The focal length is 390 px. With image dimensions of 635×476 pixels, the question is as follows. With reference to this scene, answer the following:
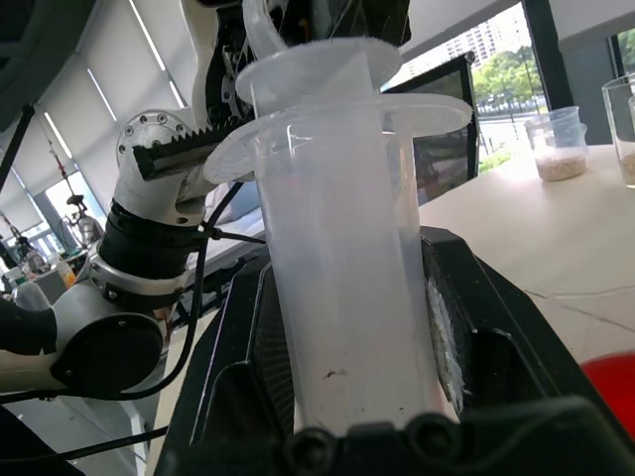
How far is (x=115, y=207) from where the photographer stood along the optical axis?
240 mm

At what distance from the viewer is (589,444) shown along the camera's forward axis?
0.052 meters

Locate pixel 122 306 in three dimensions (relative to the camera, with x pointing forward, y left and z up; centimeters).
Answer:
(26.2, 12.8, -4.7)

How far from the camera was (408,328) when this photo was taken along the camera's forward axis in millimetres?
78

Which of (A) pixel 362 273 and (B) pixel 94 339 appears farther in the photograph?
(B) pixel 94 339

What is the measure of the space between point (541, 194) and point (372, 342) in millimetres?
553

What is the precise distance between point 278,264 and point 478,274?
0.038 m

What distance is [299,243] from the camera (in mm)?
77

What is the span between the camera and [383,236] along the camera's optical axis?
0.248ft

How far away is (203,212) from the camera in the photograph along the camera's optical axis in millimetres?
261

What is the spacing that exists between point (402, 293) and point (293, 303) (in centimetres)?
2.2

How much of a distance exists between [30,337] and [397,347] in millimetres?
259

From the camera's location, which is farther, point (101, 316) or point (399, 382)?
point (101, 316)

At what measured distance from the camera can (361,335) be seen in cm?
7.8

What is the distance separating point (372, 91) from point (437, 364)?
57 millimetres

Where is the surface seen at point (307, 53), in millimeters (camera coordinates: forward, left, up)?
(75, 1, 35)

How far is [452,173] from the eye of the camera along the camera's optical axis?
810 millimetres

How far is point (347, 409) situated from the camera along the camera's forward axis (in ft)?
0.261

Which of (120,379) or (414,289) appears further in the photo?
(120,379)

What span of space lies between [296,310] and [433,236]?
0.032 meters

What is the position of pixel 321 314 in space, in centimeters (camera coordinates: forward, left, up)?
(7.8, -0.2, -1.6)
